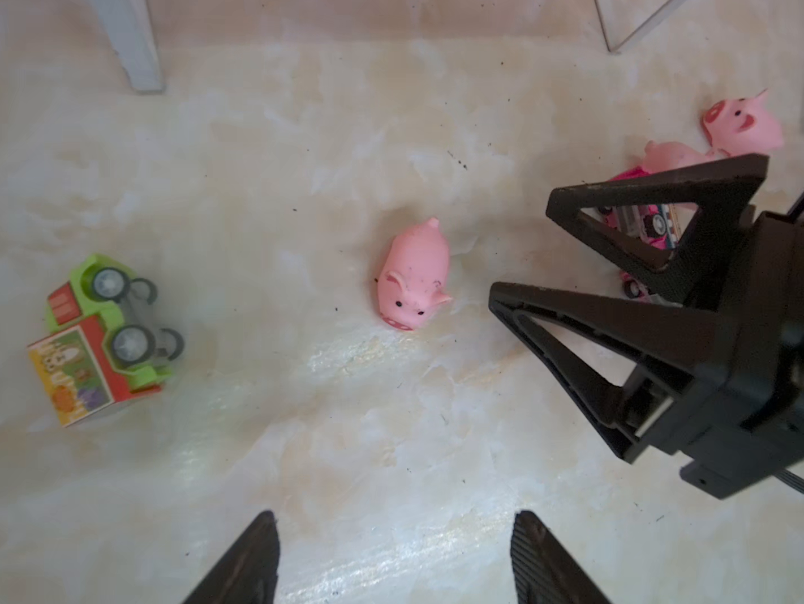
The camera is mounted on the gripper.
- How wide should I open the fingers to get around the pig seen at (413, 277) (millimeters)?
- approx. 32 mm
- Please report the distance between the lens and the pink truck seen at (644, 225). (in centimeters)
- approx. 21.8 cm
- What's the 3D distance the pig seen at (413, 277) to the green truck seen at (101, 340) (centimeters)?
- approx. 12.0 cm
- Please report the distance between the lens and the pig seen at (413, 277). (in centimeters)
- approx. 17.2 cm
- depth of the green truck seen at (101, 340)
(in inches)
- approx. 5.2 in
